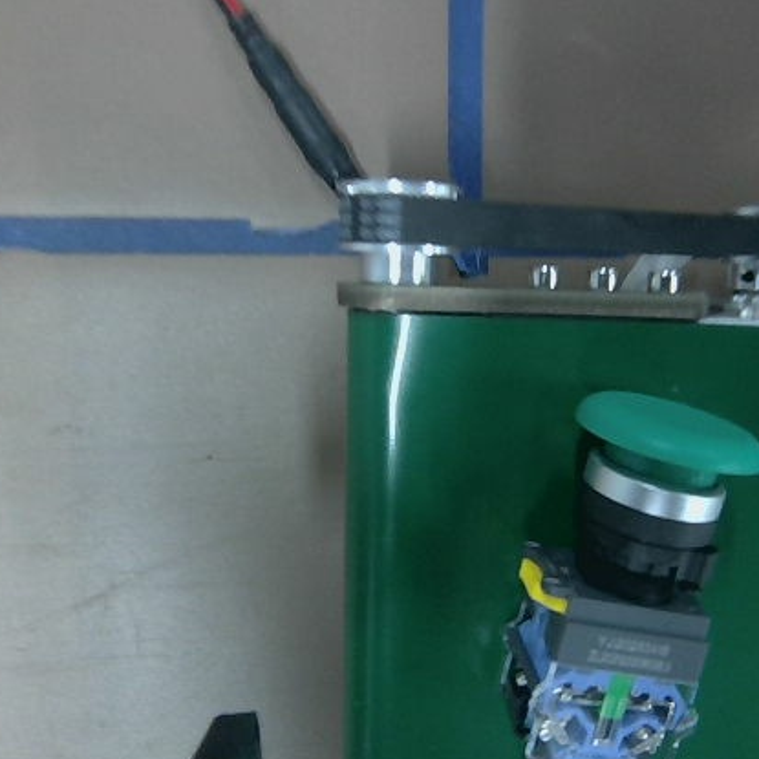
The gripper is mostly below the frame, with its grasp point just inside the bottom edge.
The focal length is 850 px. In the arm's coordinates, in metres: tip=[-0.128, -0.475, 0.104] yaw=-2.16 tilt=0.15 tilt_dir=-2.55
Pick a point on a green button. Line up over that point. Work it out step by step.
Green button: at (670, 443)
Going straight down, the gripper lands at: (474, 635)
Gap right in the image ~ 0.040 m
Gap up in the image ~ 0.048 m
Image right, in the arm's axes = (cos(yaw), sin(yaw)) = (cos(-2.16), sin(-2.16)) = (-0.556, -0.831)
Image up, in the arm's axes = (-sin(yaw), cos(yaw)) = (0.831, -0.556)
Move = gap right * image right + gap up * image up = 0.040 * (-0.556, -0.831) + 0.048 * (0.831, -0.556) = (0.018, -0.060) m
New position = tip + move = (-0.128, -0.475) + (0.018, -0.060) = (-0.110, -0.535) m
Distance to move = sqrt(0.018**2 + (-0.060)**2) = 0.063 m
Already lined up (within 0.02 m)? 0.063 >= 0.02, so no
